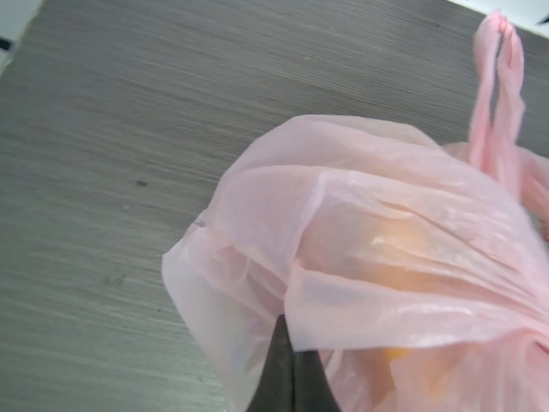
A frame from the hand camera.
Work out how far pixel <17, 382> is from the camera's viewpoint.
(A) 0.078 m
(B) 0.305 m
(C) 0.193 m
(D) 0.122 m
C
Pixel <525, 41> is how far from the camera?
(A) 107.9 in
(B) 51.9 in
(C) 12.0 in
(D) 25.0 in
C
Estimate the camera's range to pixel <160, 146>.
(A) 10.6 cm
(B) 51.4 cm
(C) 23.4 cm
C
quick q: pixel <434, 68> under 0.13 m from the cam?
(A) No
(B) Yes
A
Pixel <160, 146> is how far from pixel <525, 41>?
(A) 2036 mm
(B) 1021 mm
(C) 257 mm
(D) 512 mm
D
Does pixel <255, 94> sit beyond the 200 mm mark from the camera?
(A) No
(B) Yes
B
